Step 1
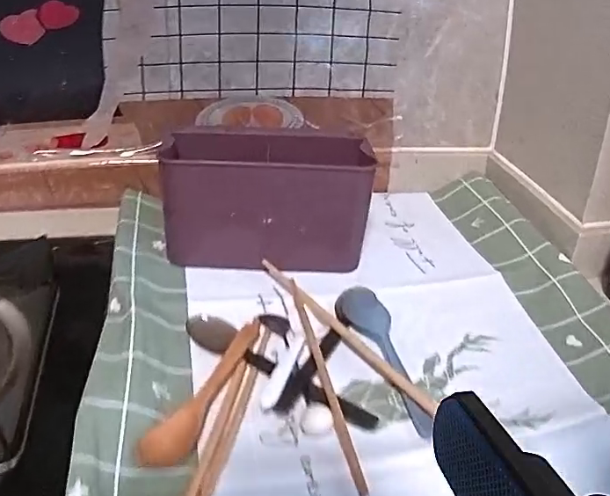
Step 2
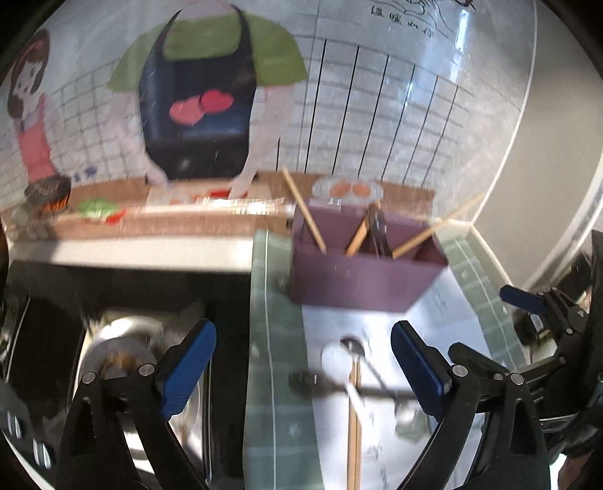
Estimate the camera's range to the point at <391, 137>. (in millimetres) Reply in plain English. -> The point at <391, 137> lies at roughly 284 mm from the camera.
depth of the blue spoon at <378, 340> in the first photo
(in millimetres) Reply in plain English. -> Looking through the camera, the blue spoon at <378, 340> in the first photo is about 423 mm away.
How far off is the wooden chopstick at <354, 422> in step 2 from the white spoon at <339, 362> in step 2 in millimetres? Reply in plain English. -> The real-world distance between the white spoon at <339, 362> in step 2 and the wooden chopstick at <354, 422> in step 2 is approximately 77 mm.
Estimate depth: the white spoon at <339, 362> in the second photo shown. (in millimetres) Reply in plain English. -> The camera is separated from the white spoon at <339, 362> in the second photo shown by 251 mm.
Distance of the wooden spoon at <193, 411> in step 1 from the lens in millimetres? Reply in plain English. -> The wooden spoon at <193, 411> in step 1 has a depth from the camera of 334 mm.
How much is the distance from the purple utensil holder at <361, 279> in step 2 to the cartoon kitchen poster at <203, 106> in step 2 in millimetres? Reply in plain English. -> The actual distance between the purple utensil holder at <361, 279> in step 2 and the cartoon kitchen poster at <203, 106> in step 2 is close to 288 mm.
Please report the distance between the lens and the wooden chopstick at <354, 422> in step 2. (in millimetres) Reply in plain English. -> The camera sees the wooden chopstick at <354, 422> in step 2 at a depth of 200 mm.
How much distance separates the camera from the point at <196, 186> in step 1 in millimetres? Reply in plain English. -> The picture puts the point at <196, 186> in step 1 at a depth of 448 mm.
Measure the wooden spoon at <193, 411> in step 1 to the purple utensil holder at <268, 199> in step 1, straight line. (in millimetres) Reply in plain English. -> Going straight from the wooden spoon at <193, 411> in step 1 to the purple utensil holder at <268, 199> in step 1 covers 195 mm.
